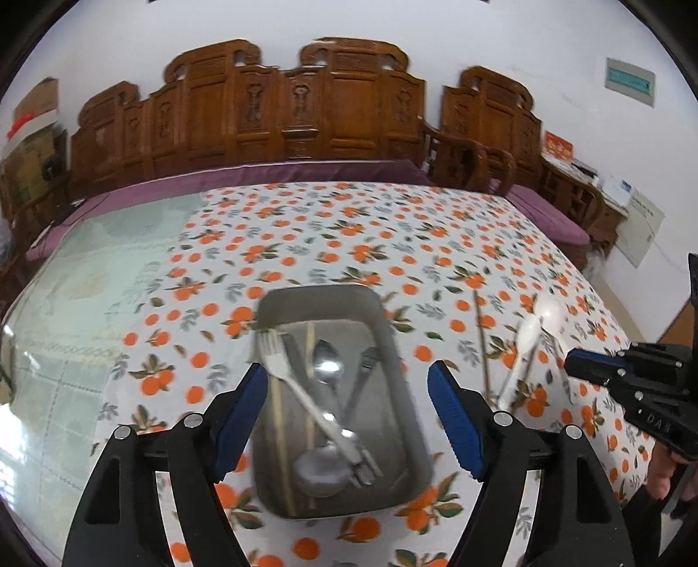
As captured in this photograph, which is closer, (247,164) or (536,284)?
(536,284)

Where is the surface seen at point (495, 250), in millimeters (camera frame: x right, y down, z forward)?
(282, -89, 455)

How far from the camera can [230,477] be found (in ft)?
0.568

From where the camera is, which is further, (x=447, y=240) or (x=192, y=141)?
(x=192, y=141)

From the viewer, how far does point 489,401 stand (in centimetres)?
24.0

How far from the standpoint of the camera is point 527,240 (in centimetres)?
51.3

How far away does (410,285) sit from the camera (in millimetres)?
362

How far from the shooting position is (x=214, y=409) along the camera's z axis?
7.6 cm

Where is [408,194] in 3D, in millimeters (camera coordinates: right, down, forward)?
(144, -244, 599)

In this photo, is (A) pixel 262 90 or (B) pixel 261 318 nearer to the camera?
(B) pixel 261 318

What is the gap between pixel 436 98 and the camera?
3.432 ft

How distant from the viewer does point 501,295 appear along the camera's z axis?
0.363 m

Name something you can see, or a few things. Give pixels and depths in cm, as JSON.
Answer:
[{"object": "orange-patterned cloth", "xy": [436, 244], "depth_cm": 44.4}, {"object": "bench", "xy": [320, 172], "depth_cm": 97.3}, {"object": "single brown chopstick", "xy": [482, 345], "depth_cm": 29.4}, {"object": "white plastic fork", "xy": [301, 393], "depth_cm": 23.1}, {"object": "metal tray", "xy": [393, 349], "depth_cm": 23.2}, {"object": "steel spoon", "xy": [327, 364], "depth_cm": 24.6}]

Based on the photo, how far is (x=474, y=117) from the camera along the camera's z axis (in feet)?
3.512

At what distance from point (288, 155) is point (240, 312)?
1.049 meters

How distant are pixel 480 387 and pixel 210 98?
4.787 feet

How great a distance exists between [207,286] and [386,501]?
33.1 cm

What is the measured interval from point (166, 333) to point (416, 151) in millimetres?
1286
